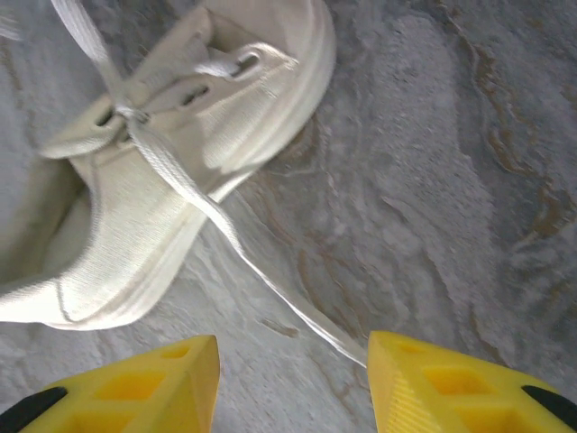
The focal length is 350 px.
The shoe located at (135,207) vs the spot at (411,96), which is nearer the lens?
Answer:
The nearer one is the shoe located at (135,207).
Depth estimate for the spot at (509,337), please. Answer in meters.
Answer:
Roughly 0.199 m from the viewpoint.
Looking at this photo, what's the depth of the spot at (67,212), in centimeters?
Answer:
Roughly 17.6 cm.
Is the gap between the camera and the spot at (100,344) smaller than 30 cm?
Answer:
yes
